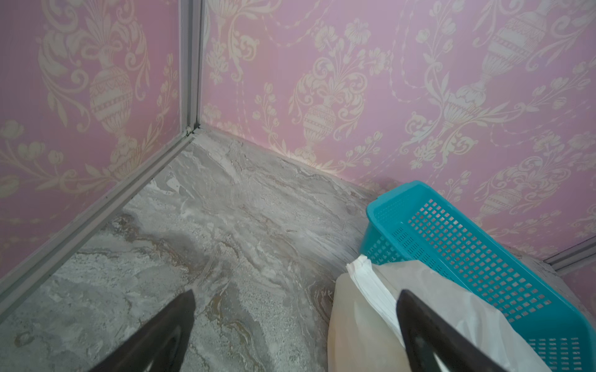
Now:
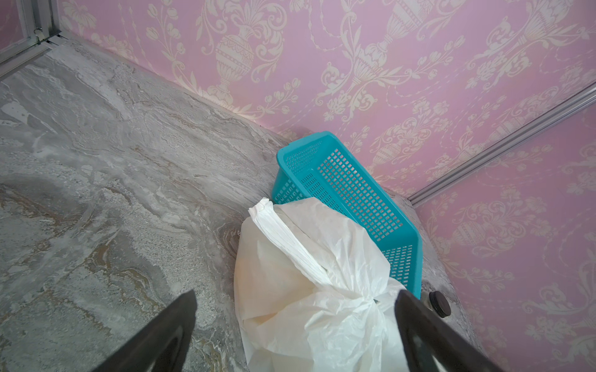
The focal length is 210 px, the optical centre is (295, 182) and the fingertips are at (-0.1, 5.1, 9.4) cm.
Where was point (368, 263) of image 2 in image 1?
[516, 365]
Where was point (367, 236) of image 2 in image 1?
[504, 321]
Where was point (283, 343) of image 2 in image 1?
out of view
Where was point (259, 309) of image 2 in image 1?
out of view
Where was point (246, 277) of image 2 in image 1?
[341, 347]
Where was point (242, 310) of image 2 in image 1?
out of view
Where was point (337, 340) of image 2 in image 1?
out of view
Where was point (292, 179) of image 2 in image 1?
[386, 236]
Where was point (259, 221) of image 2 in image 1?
[357, 279]
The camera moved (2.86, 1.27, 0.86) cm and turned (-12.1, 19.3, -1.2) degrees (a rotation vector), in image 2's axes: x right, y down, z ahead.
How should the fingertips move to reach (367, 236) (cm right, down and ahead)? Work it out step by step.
Match in image 1: (504, 321)
Lens distortion: small, but non-square pixels can throw off triangulation
Depth by eye: about 27.8 cm
Right of the camera: about 9.5 cm
Down from the camera: about 6.7 cm
Offset = (right, down, depth) - fingertips = (9.5, 6.7, 27.8) - (-0.1, 5.1, 9.4) = (9.6, 1.6, 18.4) cm
Between the fingers? no
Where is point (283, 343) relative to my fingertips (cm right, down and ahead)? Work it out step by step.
Match in image 1: out of view, so can't triangulate
Depth by eye: about 20.8 cm
Right of the camera: about -1.2 cm
Down from the camera: about 15.0 cm
Offset = (right, down, depth) - fingertips = (-1.2, 15.0, 20.8) - (-0.1, 5.1, 9.4) = (-1.1, 9.9, 11.4) cm
Between the fingers? no
